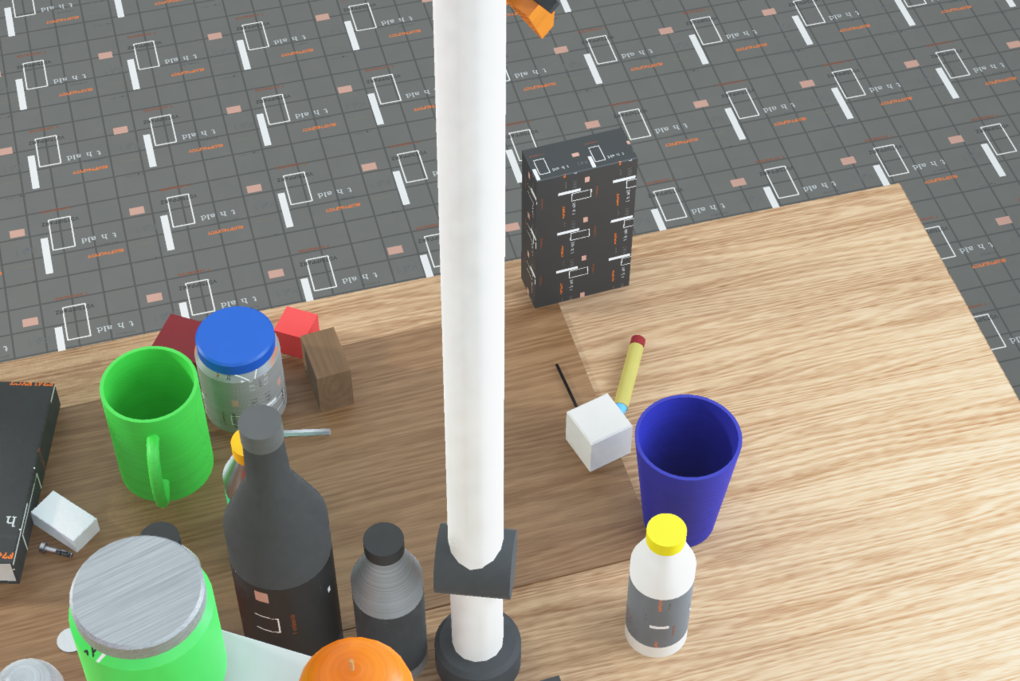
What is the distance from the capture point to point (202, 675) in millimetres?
1212

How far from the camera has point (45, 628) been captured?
157.7 cm

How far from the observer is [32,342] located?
9.198 feet

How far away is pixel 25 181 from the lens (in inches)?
118.43

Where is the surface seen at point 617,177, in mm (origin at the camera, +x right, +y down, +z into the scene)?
(93, -141, 1694)

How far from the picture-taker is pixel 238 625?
157.9 cm

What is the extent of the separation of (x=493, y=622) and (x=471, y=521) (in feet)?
0.445

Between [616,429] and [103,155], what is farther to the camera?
[103,155]

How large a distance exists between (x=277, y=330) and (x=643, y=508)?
36.8 centimetres

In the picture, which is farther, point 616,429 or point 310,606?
point 616,429

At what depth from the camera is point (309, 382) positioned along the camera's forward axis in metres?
1.736

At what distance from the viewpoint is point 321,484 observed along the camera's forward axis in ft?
5.472

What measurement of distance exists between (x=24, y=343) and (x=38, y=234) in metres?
0.211

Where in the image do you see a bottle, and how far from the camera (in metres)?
(660, 588), 1.486 metres

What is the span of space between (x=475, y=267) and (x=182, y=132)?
6.445ft

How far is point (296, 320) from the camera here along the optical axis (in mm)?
1745

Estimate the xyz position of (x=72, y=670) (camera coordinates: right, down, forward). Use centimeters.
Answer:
(-34.6, 26.1, 155.3)

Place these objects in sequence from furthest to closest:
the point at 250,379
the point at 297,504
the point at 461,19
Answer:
the point at 250,379, the point at 297,504, the point at 461,19
